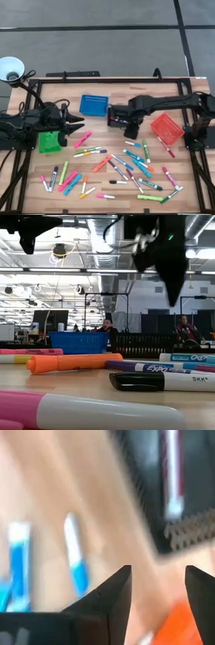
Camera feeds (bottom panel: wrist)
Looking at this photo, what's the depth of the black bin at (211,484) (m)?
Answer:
approximately 0.19 m
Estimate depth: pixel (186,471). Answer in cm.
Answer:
approximately 19 cm
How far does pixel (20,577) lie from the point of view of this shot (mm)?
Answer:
approximately 222 mm
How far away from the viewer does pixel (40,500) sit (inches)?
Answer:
approximately 8 in
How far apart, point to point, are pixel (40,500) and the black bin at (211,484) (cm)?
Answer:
approximately 18 cm
